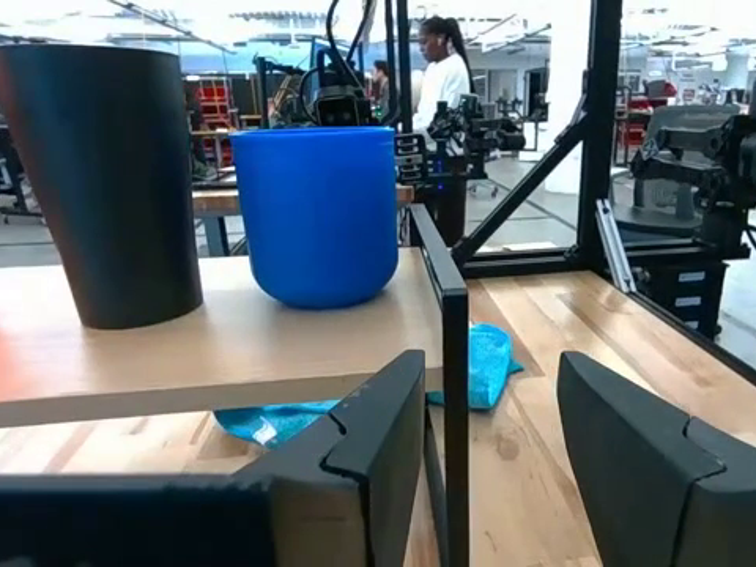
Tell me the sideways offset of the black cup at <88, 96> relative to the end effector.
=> 16.5 cm left
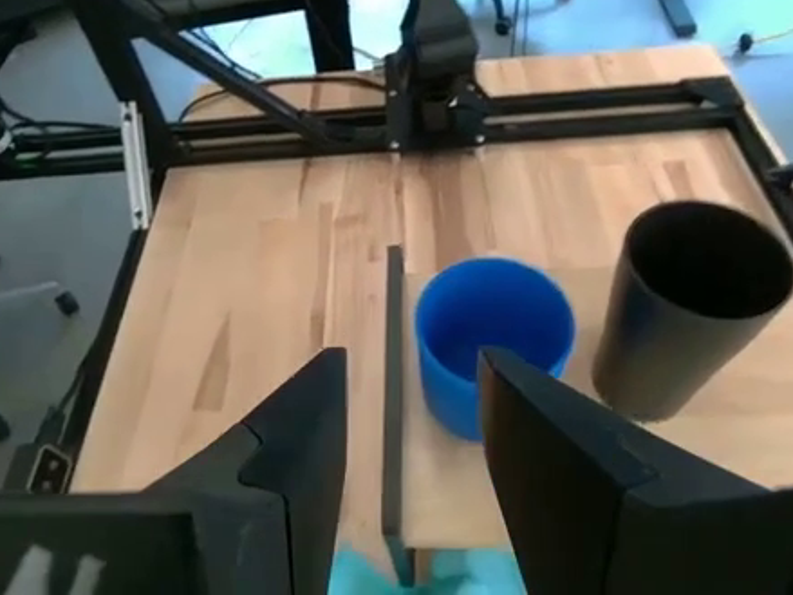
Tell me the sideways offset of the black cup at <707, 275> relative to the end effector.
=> 17.8 cm right
